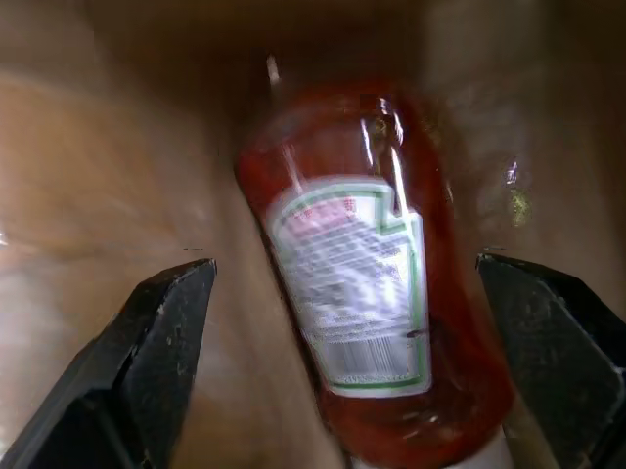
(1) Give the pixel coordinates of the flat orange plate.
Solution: There isn't a flat orange plate in this view.
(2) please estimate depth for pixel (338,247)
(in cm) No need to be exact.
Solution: about 11 cm
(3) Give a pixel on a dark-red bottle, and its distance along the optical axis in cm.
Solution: (356,292), 12 cm
